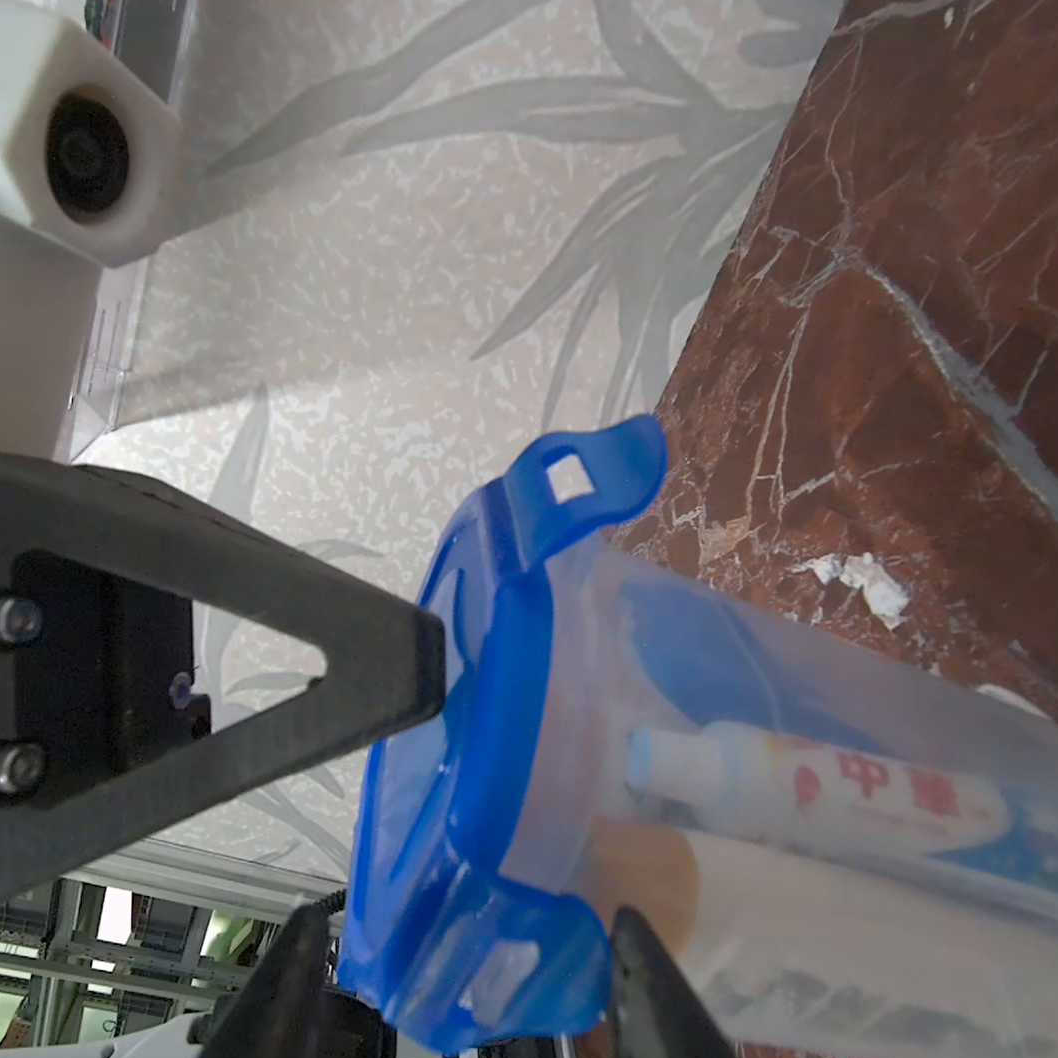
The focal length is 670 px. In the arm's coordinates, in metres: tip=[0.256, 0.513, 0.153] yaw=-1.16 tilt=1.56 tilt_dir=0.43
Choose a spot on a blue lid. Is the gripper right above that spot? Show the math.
Blue lid: pixel (475, 958)
Spot straight below the gripper: (461, 933)
Gap right in the image ≈ 0.001 m
Gap up in the image ≈ -0.004 m
Image right, in the arm's axes = (cos(yaw), sin(yaw)) = (cos(-1.16), sin(-1.16)) = (0.399, -0.917)
Image up, in the arm's axes = (-sin(yaw), cos(yaw)) = (0.917, 0.399)
Move = gap right · image right + gap up · image up = 0.001 · (0.399, -0.917) + (-0.004) · (0.917, 0.399) = (-0.003, -0.003) m
New position = tip + move = (0.256, 0.513) + (-0.003, -0.003) = (0.253, 0.510) m
Distance to move = √((-0.003)² + (-0.003)²) = 0.004 m
Lined up (within 0.02 m)? 0.004 < 0.02, so yes
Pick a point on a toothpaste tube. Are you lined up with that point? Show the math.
Toothpaste tube: pixel (1035, 850)
Spot straight below the gripper: (461, 933)
Gap right in the image ≈ 0.028 m
Gap up in the image ≈ 0.022 m
Image right, in the arm's axes = (cos(yaw), sin(yaw)) = (cos(-1.16), sin(-1.16)) = (0.399, -0.917)
Image up, in the arm's axes = (-sin(yaw), cos(yaw)) = (0.917, 0.399)
Move = gap right · image right + gap up · image up = 0.028 · (0.399, -0.917) + 0.022 · (0.917, 0.399) = (0.031, -0.017) m
New position = tip + move = (0.256, 0.513) + (0.031, -0.017) = (0.287, 0.496) m
Distance to move = √(0.031² + (-0.017)²) = 0.035 m
Lined up (within 0.02 m)? 0.035 ≥ 0.02, so no
